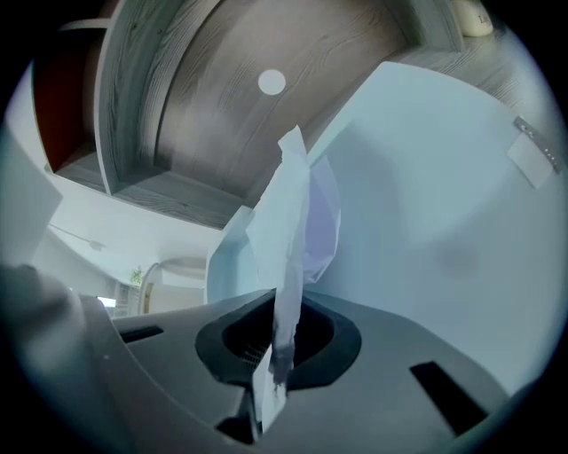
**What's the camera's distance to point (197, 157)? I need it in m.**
approx. 0.269 metres

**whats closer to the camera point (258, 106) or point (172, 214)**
point (258, 106)

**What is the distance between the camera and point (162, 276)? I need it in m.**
approx. 1.088 metres

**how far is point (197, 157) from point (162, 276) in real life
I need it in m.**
approx. 1.537 metres

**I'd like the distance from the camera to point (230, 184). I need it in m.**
approx. 0.356 metres

